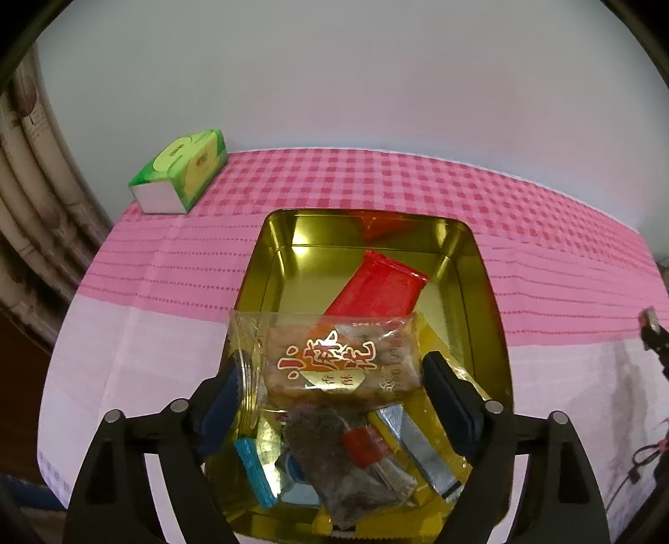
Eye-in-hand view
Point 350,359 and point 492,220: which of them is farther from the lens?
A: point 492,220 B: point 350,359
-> A: point 492,220
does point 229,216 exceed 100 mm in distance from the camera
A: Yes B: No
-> A: Yes
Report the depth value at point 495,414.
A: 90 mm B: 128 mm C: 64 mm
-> C: 64 mm
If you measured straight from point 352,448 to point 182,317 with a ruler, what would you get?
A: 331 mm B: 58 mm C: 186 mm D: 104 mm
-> C: 186 mm
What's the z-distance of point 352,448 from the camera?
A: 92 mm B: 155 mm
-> A: 92 mm
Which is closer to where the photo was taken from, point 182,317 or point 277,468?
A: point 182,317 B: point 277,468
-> B: point 277,468
